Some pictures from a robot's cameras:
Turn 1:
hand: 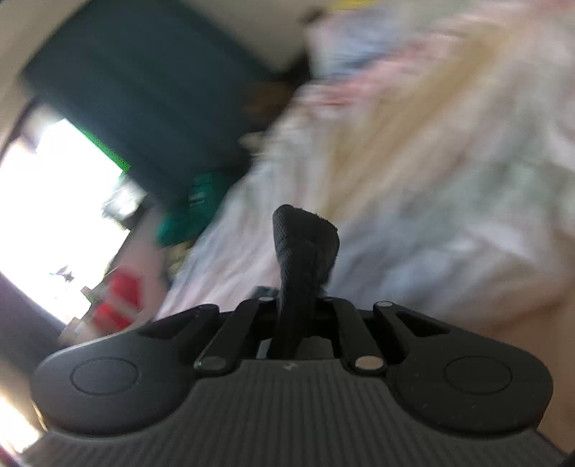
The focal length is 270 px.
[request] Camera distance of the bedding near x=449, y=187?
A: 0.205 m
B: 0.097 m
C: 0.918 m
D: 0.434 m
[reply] A
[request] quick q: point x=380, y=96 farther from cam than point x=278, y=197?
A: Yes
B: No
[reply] B
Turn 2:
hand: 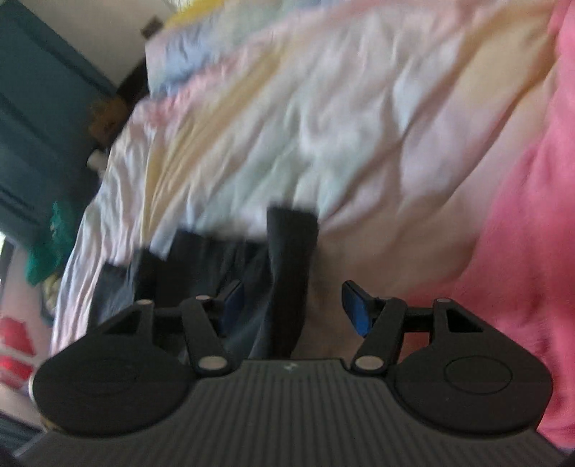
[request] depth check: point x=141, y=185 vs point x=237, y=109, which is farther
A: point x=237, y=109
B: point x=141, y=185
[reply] B
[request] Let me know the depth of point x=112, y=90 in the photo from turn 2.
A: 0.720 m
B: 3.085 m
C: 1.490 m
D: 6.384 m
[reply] C
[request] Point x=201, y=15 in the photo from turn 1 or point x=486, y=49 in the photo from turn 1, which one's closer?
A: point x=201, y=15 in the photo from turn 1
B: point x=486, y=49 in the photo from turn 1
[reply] B
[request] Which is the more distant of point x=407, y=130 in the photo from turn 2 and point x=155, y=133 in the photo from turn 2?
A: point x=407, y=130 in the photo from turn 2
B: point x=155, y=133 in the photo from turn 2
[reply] B
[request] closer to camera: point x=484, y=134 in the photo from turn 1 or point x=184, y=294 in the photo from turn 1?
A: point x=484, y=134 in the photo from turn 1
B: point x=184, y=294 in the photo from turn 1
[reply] A
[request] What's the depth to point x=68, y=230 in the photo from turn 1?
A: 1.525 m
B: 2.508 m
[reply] A
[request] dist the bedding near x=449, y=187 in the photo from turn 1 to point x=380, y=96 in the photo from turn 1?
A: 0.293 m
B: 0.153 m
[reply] A
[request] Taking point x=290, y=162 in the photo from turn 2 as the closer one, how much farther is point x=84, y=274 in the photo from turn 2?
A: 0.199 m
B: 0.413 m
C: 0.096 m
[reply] A
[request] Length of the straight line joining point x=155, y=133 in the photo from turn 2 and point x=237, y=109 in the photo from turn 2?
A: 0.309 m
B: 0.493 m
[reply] A
